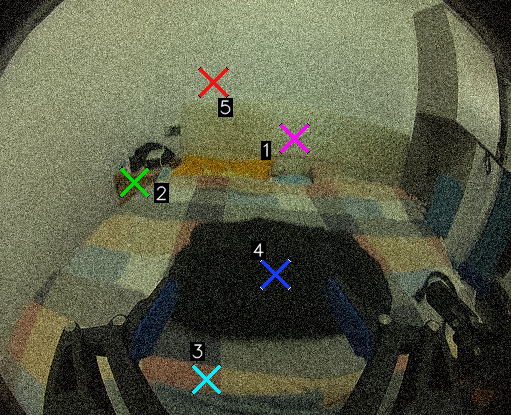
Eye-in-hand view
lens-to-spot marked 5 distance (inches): 46.1
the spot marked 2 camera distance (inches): 48.3
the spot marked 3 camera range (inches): 11.9
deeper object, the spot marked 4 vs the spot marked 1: spot marked 1
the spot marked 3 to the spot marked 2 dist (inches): 53.3
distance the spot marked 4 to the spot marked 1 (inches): 44.7
